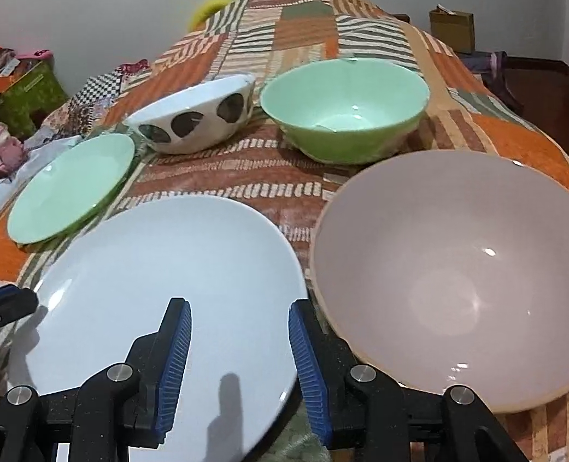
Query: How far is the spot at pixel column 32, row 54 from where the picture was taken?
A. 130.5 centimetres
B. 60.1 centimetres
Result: A
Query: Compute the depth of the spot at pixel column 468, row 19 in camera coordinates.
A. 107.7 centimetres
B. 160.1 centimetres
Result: A
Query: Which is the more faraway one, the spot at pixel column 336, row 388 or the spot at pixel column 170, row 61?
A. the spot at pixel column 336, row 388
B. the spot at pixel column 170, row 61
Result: B
